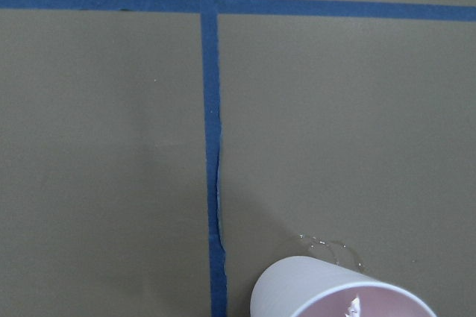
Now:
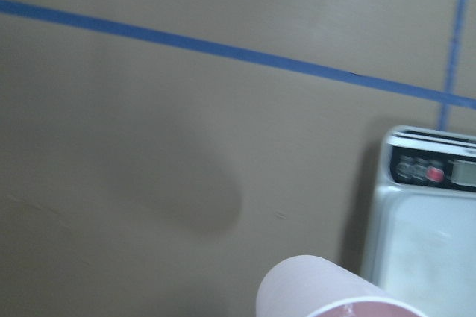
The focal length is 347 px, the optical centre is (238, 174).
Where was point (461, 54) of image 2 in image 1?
out of view
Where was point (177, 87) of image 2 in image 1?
[443, 70]
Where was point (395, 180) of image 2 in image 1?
out of view
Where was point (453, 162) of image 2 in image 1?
out of view
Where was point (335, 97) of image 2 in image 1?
out of view
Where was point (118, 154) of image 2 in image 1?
[391, 163]
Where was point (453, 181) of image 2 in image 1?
out of view
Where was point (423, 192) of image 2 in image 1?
out of view
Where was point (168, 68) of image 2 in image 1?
[430, 49]
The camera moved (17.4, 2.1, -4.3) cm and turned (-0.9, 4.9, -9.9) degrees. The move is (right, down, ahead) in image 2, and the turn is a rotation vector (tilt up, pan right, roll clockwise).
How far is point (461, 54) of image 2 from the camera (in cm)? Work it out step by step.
Same point in image 1: out of view, so can't triangulate
Depth ≈ 33.3 cm
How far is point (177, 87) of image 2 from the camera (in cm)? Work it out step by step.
Same point in image 1: (443, 70)
Lens distortion: small
With the camera's turn undone = (443, 70) rotated by (0.9, -4.9, 9.9) degrees = (420, 102)
Shift in x = 420 - 177 = 243 px
Pixels from centre = 420 - 238 = 182 px
Depth = (focal length × move right - pixels from centre × move ahead) / shift = (347 × 17.4 - 182 × (-4.3)) / 243 = (6037.8 - (-782.6)) / 243 = 6820.4 / 243 = 28.1 cm
